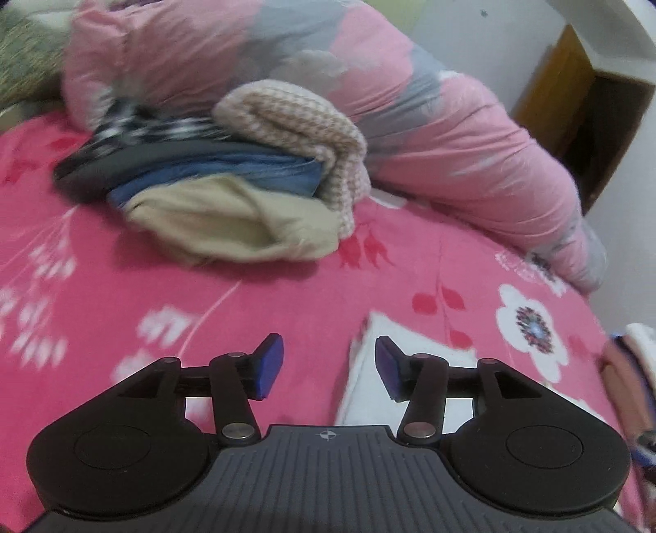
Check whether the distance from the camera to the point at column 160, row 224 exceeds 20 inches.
No

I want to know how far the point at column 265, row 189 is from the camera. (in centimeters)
30.3 centimeters

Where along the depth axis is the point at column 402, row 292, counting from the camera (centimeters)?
40.3 centimeters

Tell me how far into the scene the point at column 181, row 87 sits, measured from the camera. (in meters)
0.374 meters

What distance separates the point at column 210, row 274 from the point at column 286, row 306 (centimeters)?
8.1 centimeters

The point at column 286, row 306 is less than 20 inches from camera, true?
Yes

